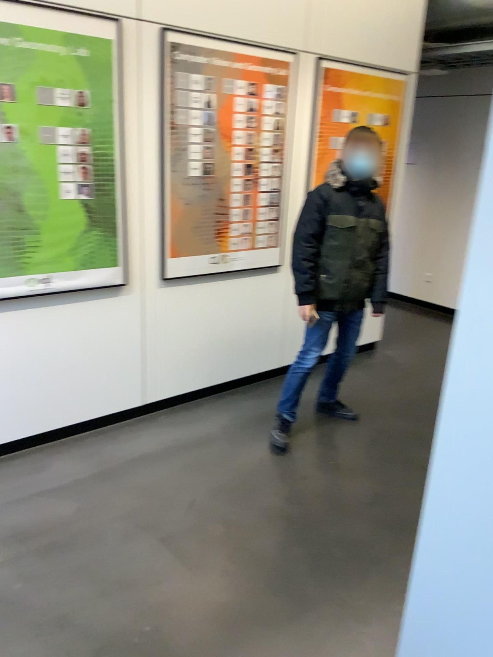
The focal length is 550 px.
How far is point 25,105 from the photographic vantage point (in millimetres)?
2441

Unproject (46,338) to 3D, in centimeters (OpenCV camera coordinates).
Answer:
(-103, 9, 282)

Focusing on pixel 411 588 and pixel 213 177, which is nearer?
pixel 411 588

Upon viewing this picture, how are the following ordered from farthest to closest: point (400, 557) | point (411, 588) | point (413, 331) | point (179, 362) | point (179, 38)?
point (413, 331), point (179, 362), point (179, 38), point (400, 557), point (411, 588)

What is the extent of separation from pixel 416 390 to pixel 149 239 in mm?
2149

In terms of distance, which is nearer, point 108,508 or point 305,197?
point 108,508

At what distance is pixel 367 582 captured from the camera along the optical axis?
2.13 metres

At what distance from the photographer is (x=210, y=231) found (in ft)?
10.8

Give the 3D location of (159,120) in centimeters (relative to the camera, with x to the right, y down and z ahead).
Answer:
(-46, -106, 288)

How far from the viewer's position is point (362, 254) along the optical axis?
2938 mm

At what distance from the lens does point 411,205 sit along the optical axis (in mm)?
4309

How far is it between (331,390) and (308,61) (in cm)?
200

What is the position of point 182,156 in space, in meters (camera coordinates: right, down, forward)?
(-0.35, -0.92, 3.04)

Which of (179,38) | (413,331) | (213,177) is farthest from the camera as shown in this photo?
(413,331)

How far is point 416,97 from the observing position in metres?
3.97

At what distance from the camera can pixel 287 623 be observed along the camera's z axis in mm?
1932

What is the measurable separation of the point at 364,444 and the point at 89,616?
5.80 ft

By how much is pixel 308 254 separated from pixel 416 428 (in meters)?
1.31

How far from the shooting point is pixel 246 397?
368cm

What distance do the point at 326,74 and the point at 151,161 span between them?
4.56ft

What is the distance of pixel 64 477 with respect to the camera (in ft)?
8.82

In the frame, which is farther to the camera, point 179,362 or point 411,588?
point 179,362

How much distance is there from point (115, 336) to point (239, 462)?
981mm
